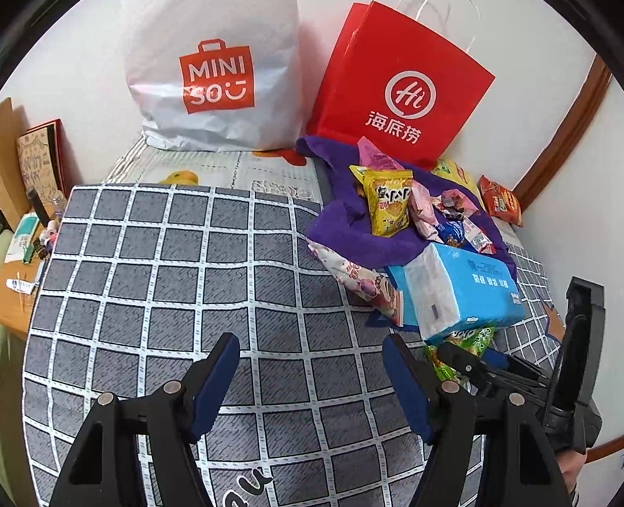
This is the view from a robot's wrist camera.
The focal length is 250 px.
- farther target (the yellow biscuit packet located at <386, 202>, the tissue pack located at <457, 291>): The yellow biscuit packet
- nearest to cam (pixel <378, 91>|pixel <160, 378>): Pixel <160, 378>
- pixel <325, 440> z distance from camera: 138 millimeters
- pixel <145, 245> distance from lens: 188 millimeters
